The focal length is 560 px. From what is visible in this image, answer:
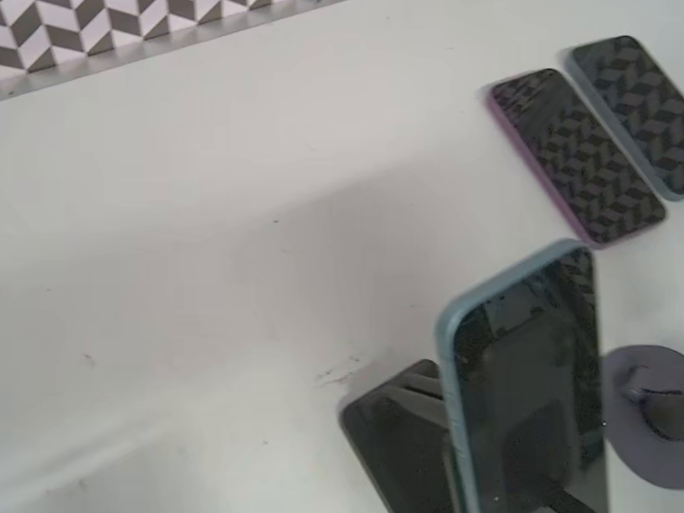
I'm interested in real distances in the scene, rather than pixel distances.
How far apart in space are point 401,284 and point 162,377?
0.167 m

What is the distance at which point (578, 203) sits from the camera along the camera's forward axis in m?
0.443

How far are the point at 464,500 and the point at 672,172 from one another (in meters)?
0.333

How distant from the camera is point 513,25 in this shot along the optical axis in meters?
0.530

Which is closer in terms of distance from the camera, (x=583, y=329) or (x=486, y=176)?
(x=583, y=329)

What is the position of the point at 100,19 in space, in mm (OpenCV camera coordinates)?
(-199, -183, 437)

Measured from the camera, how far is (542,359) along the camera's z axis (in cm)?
24.2

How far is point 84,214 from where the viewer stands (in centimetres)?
36.8

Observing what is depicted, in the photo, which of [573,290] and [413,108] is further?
[413,108]

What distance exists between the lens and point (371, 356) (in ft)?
1.195

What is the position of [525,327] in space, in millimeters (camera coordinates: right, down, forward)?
(67, 25, 231)

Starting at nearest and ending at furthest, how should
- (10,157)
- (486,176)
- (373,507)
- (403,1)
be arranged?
(373,507)
(10,157)
(486,176)
(403,1)

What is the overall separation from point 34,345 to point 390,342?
0.222 meters

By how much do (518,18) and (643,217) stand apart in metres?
0.202

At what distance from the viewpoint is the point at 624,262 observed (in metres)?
0.434

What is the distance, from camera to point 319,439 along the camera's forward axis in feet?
1.100

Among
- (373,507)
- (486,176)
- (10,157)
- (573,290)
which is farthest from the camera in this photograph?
(486,176)

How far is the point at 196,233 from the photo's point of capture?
37.8 cm

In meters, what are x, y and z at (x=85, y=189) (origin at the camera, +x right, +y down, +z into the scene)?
(-0.182, -0.043, 0.377)

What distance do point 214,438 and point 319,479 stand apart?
6.3 cm

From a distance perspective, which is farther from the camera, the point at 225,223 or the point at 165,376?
the point at 225,223

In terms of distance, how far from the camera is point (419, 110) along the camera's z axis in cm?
46.5

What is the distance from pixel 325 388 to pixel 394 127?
206mm
